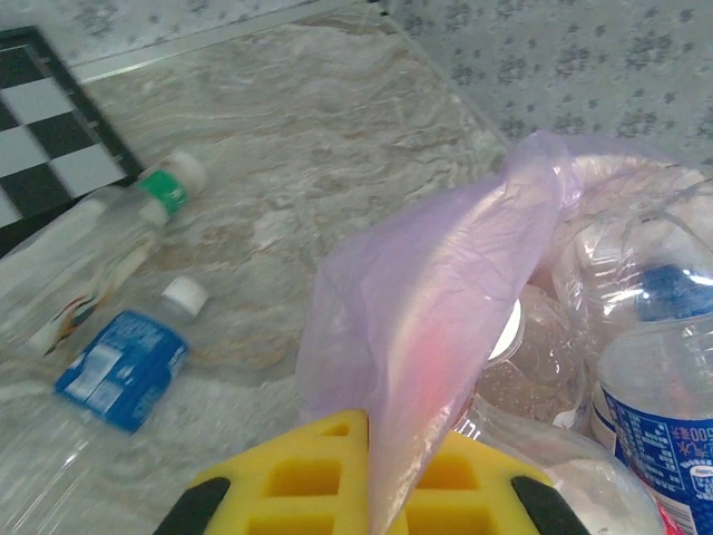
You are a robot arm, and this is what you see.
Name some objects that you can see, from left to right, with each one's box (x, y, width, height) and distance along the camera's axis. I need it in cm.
- black and white checkerboard: [0, 28, 141, 228], 35.6 cm
- clear plastic bottle: [0, 153, 207, 203], 30.7 cm
- clear plastic bottle: [0, 276, 207, 259], 30.7 cm

